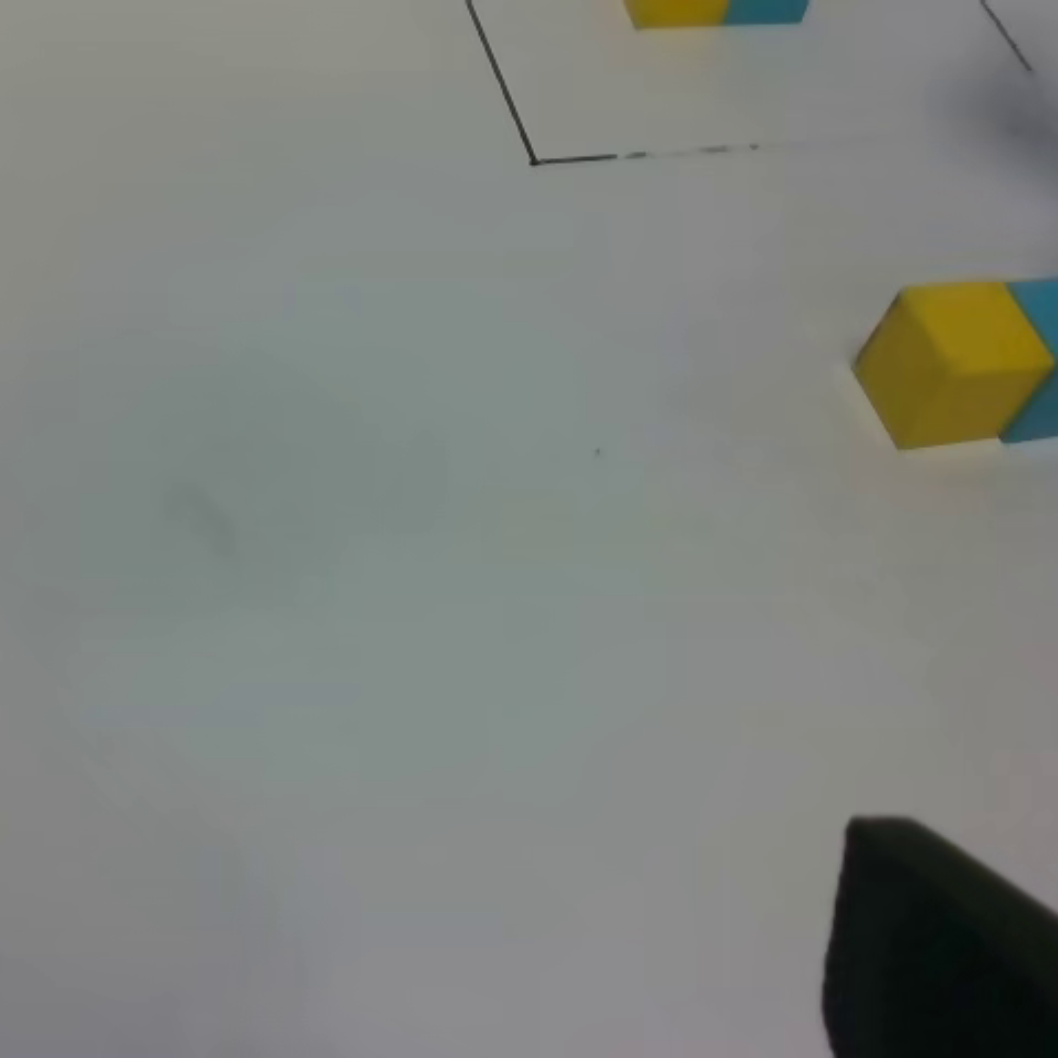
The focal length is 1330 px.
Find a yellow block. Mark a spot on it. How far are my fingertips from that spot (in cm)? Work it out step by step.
Where the fingertips would meet: pixel (410, 863), depth ≈ 12.4 cm
Yellow block: pixel (951, 364), depth ≈ 43.4 cm
Forward = object depth - fingertip depth = 43.4 - 12.4 = 31.0 cm
Right of the fingertips ≈ 18.2 cm
Down from the fingertips ≈ -8.6 cm
Straight-line distance = sqrt(forward^2 + right^2 + down^2) = sqrt(31.0^2 + 18.2^2 + (-8.6)^2) = 37.0 cm
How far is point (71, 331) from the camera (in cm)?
45.7
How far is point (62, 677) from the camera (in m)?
0.383
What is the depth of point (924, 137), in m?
0.558
